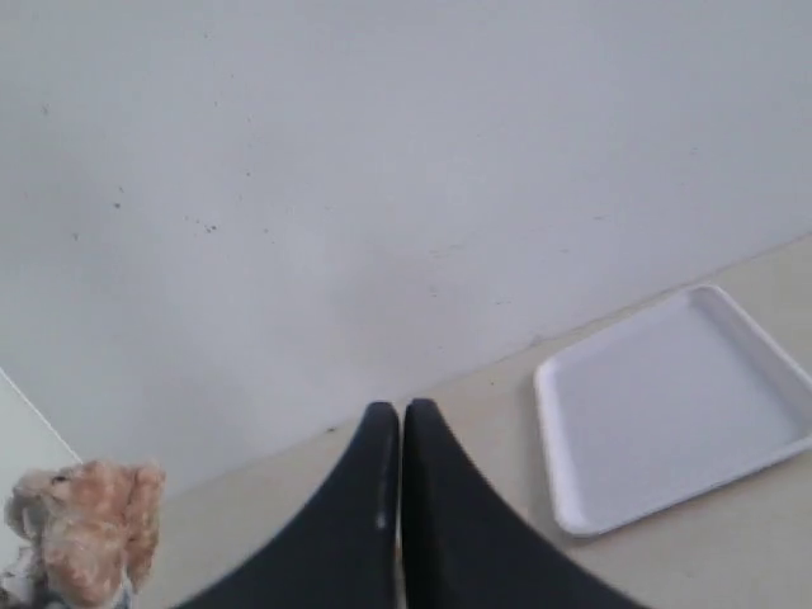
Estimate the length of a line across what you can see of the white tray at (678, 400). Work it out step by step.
Physical size ≈ 19.4 cm
Opposite edges: (545, 453), (784, 354)
Apparent size = √((784 − 545)² + (453 − 354)²) = 259 px
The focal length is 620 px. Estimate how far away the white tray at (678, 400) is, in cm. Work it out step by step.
Distance from the camera = focal length × physical size / apparent size = 620 × 19.4 / 259 = 46.4 cm
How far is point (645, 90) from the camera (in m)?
0.581
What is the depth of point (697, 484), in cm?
40.8
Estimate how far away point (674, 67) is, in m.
0.566
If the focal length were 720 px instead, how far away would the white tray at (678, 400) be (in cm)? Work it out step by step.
Distance from the camera = focal length × physical size / apparent size = 720 × 19.4 / 259 = 53.9 cm
